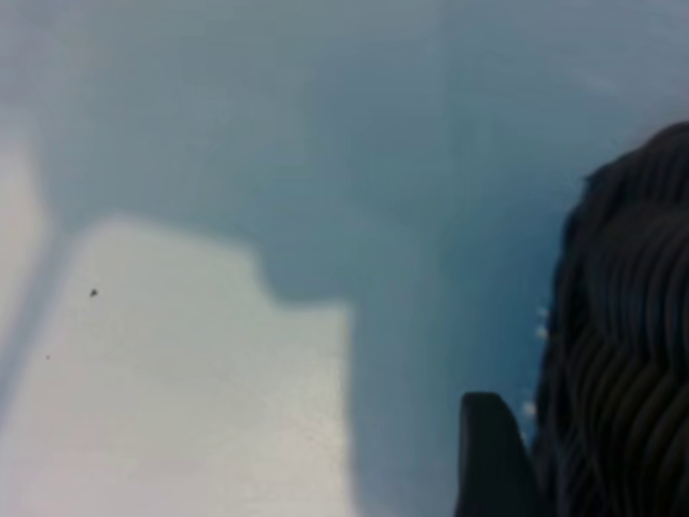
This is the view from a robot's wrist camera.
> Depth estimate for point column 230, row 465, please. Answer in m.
0.157 m.
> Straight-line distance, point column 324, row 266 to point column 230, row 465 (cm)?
6.2 cm.
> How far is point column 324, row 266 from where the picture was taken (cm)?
15.0 cm.
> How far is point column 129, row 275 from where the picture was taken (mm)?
146 mm.
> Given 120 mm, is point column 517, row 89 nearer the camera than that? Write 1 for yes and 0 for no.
0
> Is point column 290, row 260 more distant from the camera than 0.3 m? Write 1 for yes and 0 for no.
0
